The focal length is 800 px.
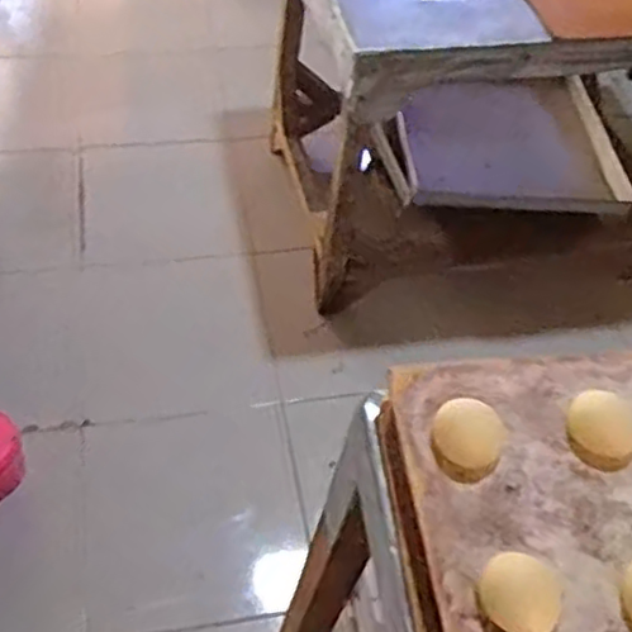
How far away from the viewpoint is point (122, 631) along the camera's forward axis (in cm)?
153.4

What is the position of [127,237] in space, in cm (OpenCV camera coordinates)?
(-48.2, -20.5, 201.2)

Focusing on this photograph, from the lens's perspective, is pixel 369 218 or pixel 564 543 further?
pixel 369 218

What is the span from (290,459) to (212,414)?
18.8 cm

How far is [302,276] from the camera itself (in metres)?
1.848

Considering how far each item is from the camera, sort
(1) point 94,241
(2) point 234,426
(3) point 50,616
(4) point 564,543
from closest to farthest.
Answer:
(4) point 564,543
(3) point 50,616
(2) point 234,426
(1) point 94,241

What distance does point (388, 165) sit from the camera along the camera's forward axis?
1.769 metres

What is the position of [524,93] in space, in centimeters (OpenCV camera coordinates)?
(47.6, -51.6, 181.9)

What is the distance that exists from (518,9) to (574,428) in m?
0.940

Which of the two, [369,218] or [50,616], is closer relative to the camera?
[50,616]

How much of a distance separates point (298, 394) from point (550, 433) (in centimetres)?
115.8

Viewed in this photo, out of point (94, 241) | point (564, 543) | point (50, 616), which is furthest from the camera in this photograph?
point (94, 241)

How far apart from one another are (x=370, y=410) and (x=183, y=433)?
109.5cm

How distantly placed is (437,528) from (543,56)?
104.1 centimetres

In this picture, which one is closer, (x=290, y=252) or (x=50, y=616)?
(x=50, y=616)

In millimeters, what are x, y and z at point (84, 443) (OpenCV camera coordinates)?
(-477, 254, 1666)

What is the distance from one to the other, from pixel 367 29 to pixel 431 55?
118mm

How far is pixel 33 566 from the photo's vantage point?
5.099 feet

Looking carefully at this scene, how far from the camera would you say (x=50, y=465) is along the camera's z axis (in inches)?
64.01

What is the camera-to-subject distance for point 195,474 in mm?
1668

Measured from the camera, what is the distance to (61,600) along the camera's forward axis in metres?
1.547

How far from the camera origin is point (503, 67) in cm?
136.6

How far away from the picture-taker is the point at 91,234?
2.018 meters
